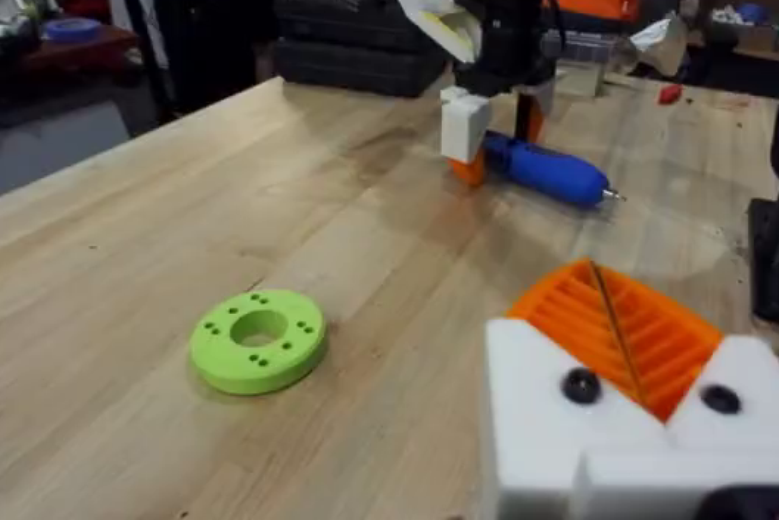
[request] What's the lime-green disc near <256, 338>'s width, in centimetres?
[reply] 8.8 centimetres
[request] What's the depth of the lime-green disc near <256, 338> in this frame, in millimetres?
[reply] 388 millimetres
